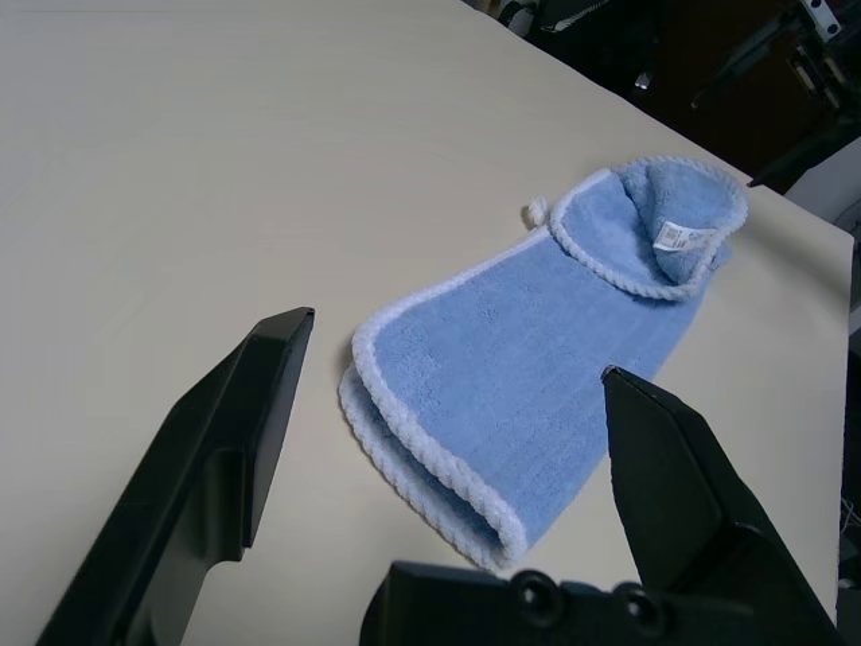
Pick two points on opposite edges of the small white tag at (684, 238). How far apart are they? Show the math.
Actual size ≈ 3.2 cm
Opposite edges: (659, 234), (706, 243)
Size in pixels = √((706 − 659)² + (243 − 234)²) = 48 px
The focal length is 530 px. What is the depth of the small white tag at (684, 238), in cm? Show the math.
Depth = focal length × actual size / size in pixels = 530 × 3.2 / 48 = 35.3 cm
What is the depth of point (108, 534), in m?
0.065
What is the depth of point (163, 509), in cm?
6.8
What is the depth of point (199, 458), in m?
0.077
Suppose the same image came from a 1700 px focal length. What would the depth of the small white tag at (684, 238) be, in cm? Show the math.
Depth = focal length × actual size / size in pixels = 1700 × 3.2 / 48 = 113.3 cm
